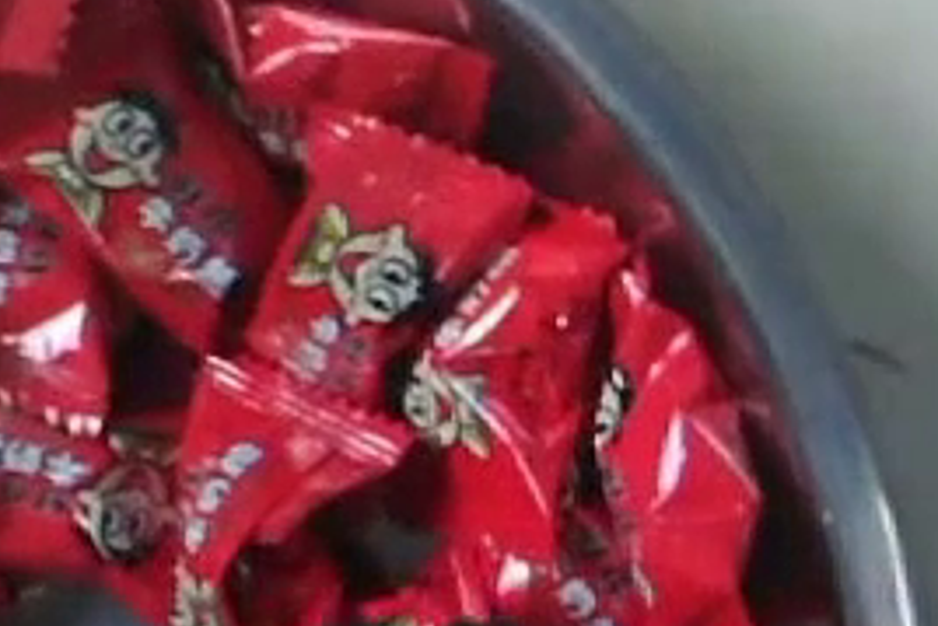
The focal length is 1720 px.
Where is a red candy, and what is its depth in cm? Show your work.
Pixel: (400, 222)
Edges: (335, 391), (430, 143)
Span in the image = sqrt((430 - 335)^2 + (391 - 143)^2) = 266 px
Real span ≈ 3.1 cm
Depth = focal length * real span / span in the image = 1720 * 3.1 / 266 = 20.0 cm
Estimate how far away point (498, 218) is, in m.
0.193
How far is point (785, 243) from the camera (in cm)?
17.0
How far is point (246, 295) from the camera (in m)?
0.202
